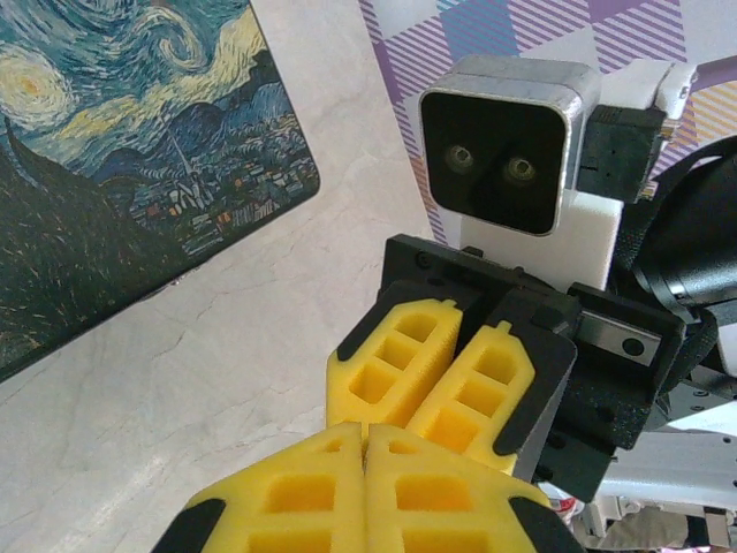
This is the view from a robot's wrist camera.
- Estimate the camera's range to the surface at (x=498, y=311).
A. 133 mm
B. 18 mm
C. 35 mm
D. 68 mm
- A.
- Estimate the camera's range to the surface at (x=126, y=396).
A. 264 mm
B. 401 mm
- A.
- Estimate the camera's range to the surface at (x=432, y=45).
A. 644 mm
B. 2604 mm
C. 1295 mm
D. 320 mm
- A.
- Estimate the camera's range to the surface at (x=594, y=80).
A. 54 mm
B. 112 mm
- B.
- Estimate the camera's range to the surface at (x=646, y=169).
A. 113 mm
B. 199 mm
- A.
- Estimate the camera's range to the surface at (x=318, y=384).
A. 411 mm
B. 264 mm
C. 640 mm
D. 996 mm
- A.
